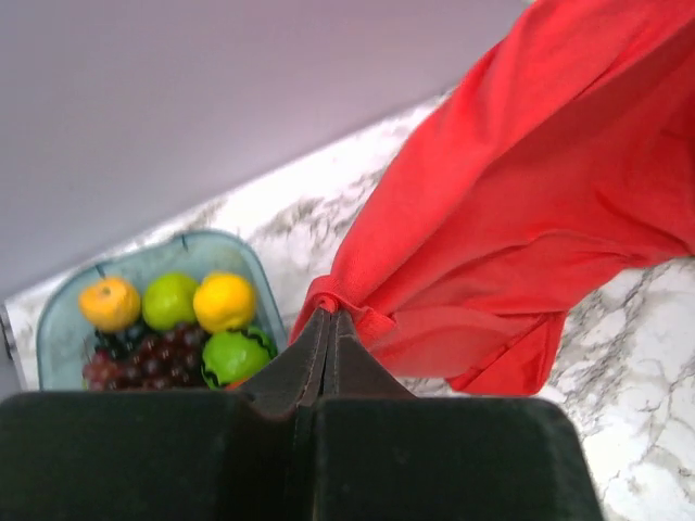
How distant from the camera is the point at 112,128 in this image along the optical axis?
41.9 centimetres

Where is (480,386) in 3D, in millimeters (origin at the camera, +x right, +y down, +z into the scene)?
(148, 138, 481)

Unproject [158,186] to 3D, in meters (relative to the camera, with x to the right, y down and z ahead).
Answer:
(-0.238, -0.098, 0.523)

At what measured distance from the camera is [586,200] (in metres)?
0.478

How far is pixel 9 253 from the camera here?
0.487 meters

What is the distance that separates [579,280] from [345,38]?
0.391 meters

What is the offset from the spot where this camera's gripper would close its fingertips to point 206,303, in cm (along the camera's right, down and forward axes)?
(-15.3, 2.3, 32.3)

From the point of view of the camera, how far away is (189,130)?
0.475 meters

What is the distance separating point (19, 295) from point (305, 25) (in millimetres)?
499

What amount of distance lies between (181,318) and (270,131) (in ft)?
0.845

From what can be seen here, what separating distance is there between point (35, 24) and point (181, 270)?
0.899 ft

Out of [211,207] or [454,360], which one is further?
[211,207]

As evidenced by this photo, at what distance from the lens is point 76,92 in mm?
369

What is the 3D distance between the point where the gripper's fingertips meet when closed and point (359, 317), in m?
0.016

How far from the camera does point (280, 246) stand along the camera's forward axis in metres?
0.577

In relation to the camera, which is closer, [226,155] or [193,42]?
[193,42]

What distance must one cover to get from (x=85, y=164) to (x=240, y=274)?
7.74 inches

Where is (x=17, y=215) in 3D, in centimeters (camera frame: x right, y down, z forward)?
(-35.4, -5.4, 44.8)

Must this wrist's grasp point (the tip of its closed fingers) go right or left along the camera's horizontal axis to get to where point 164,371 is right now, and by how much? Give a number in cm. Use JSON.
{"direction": "left", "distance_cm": 18.3}

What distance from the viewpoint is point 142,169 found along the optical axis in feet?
1.598

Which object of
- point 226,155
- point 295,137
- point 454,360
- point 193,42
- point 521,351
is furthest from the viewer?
point 295,137

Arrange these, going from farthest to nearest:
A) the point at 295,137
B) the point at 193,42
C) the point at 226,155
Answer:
the point at 295,137 > the point at 226,155 > the point at 193,42

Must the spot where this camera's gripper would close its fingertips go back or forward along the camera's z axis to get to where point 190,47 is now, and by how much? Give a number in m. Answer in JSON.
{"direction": "forward", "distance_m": 0.240}

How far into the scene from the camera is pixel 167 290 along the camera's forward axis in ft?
1.591

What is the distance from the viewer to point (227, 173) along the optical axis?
572 millimetres

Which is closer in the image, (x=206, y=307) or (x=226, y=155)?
(x=206, y=307)

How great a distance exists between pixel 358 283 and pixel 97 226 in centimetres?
48.1
